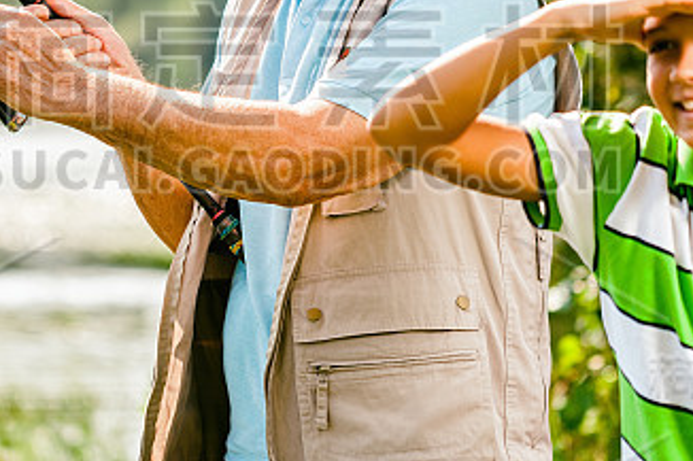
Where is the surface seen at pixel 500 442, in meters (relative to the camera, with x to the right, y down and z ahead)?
(0.19, 0.26, 2.16)

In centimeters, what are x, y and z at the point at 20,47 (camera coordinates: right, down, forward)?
(-41, -23, 215)

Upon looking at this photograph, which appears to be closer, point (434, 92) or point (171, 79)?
point (434, 92)

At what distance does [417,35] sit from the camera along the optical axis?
6.81 feet

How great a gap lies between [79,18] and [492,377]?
738mm

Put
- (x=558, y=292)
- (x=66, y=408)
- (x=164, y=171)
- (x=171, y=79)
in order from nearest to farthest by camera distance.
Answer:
(x=164, y=171) → (x=558, y=292) → (x=171, y=79) → (x=66, y=408)

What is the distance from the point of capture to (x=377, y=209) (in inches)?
85.4

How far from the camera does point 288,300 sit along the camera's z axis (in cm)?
219

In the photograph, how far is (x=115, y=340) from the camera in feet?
35.5

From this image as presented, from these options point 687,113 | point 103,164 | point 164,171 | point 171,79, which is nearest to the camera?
point 687,113

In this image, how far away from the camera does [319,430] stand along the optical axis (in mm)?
2174

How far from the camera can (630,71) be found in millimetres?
3838

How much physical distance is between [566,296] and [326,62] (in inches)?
65.0

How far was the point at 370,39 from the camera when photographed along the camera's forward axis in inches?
83.1

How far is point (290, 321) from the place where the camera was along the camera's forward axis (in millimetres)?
2188

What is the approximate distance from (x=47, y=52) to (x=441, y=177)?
549 mm

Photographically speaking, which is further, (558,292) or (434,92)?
(558,292)

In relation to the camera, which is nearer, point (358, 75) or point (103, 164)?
point (358, 75)

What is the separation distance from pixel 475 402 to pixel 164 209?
2.14 ft

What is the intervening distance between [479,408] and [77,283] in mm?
12085

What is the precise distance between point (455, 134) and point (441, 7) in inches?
10.8

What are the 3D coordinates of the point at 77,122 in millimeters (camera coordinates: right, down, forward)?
(-334, -134, 2120)

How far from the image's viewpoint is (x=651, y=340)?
1868mm
